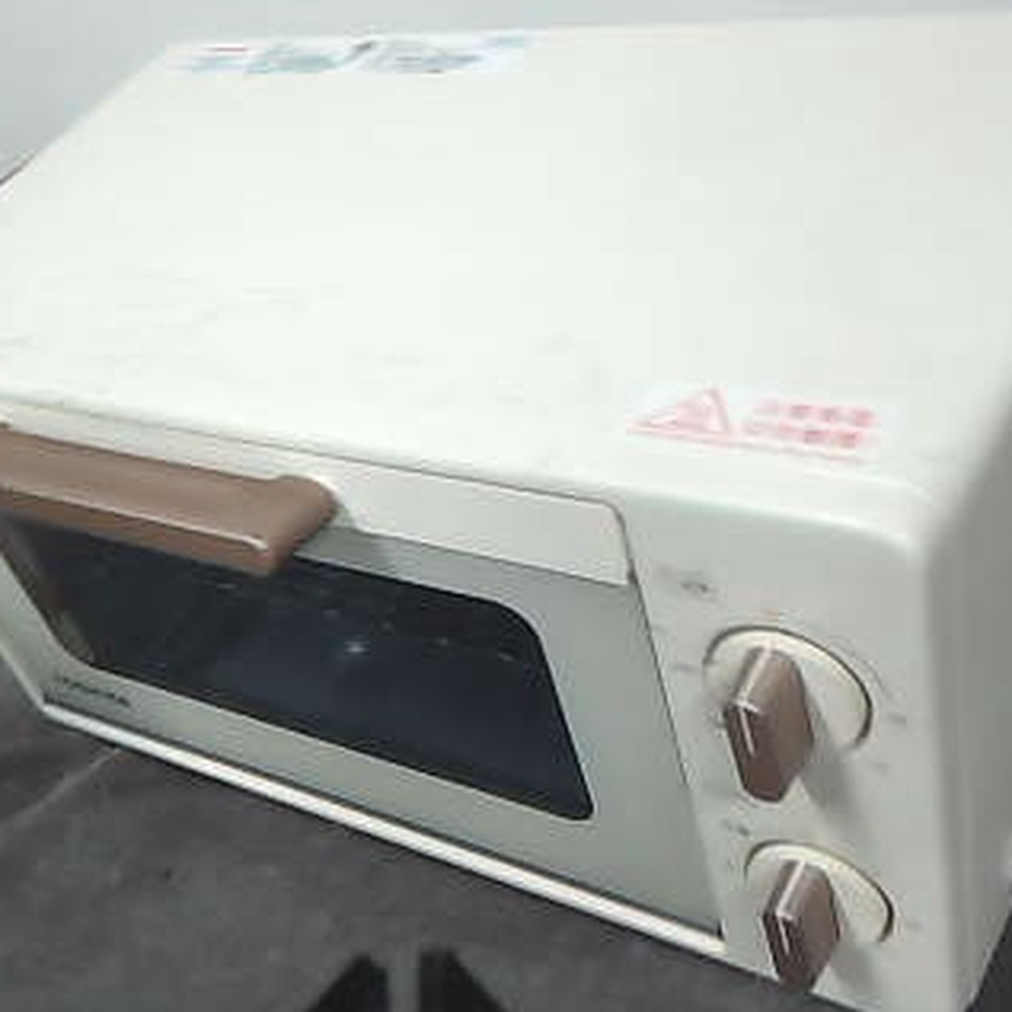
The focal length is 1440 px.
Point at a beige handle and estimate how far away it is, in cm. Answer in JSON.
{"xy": [247, 525], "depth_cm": 34.3}
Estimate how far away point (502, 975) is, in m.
0.46
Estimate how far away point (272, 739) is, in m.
0.49
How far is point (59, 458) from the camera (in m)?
0.39
